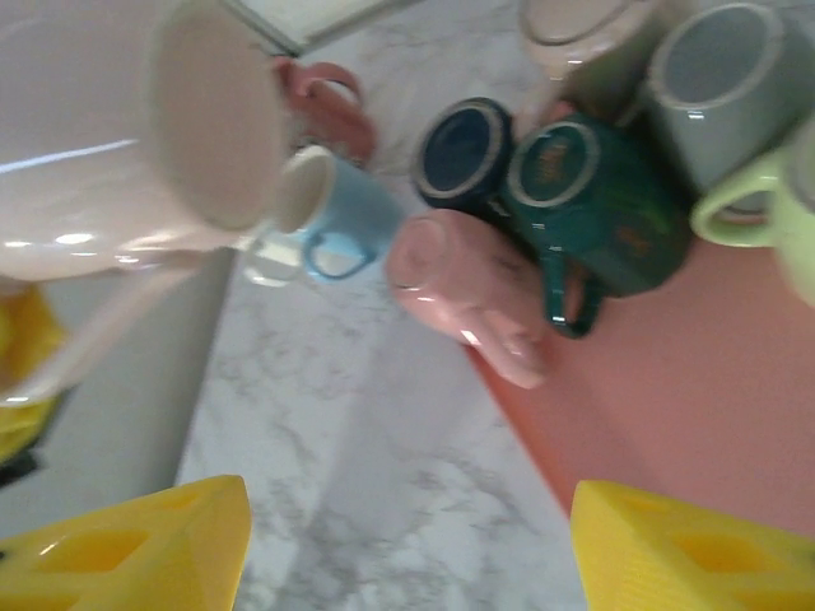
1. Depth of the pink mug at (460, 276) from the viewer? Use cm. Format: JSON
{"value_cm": 29.0}
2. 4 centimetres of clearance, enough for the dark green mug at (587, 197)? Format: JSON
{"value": false}
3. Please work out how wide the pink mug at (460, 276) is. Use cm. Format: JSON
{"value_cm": 6.8}
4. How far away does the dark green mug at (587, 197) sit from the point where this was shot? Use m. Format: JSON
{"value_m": 0.243}
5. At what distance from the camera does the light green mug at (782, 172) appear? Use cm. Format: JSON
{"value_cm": 19.5}
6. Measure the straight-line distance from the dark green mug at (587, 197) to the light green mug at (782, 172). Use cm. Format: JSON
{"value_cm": 7.7}
